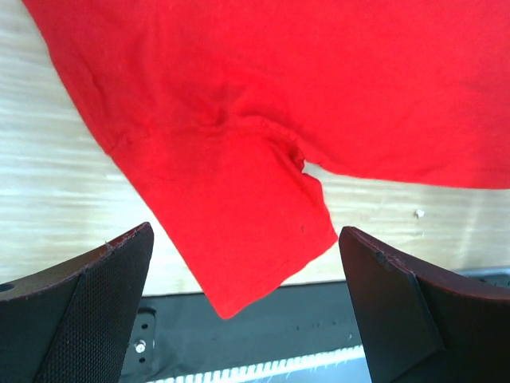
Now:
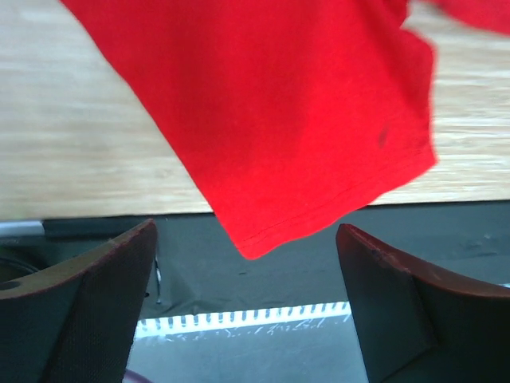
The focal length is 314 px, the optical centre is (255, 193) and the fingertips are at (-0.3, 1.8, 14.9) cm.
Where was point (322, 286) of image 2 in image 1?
[270, 346]
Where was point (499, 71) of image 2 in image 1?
[360, 202]
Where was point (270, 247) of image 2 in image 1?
[238, 308]
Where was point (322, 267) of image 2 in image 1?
[270, 331]
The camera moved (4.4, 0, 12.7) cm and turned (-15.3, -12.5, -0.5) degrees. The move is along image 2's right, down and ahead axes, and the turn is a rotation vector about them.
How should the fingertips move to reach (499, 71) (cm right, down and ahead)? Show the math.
Match in image 1: (360, 202)
Lens distortion: small
Without the rotation = (360, 202) rotated by (15.3, 12.5, 0.5) degrees = (449, 114)
Parallax in x = 449 − 499 = -50 px
Pixels from centre = 449 − 255 = 194 px
Depth = (focal length × move right − pixels from centre × move ahead) ÷ parallax = (314 × 4.4 − 194 × 12.7) ÷ (-50) = (1381.6 − 2463.8) ÷ (-50) = -1082.2 ÷ (-50) = 21.6 cm
Right of the camera ≈ 17.0 cm
Down from the camera ≈ -8.5 cm
From the fingertips = (right, down, depth) − fingertips = (17.0, -8.5, 21.6) − (-0.3, 1.8, 14.9) = (17.3, -10.3, 6.7) cm
Would the fingertips close on that exact spot? no
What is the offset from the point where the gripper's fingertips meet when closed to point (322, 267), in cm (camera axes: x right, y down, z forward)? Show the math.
Match in image 1: (270, 331)
Lens distortion: small, but the parallax is too slight for a reliable depth
Depth by eye ≈ 27.1 cm
Right of the camera = (x − centre x) × depth ÷ focal length = (322 − 255) × 27.1 ÷ 314 = 5.8 cm
Down from the camera = (y − centre y) × depth ÷ focal length = (267 − 193) × 27.1 ÷ 314 = 6.4 cm
From the fingertips = (right, down, depth) − fingertips = (5.8, 6.4, 27.1) − (-0.3, 1.8, 14.9) = (6.1, 4.6, 12.2) cm
Would the fingertips close on that exact spot? no
